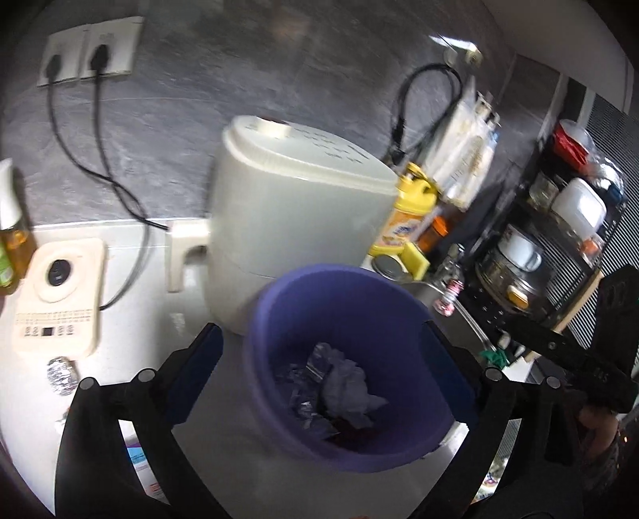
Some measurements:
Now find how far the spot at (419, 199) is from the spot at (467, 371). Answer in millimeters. ~523 millimeters.
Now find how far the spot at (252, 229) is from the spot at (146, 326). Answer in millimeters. ~227 millimeters.
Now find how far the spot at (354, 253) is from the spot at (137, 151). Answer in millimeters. ~355 millimeters.
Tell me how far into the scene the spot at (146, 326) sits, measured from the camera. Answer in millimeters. ~274 millimeters.
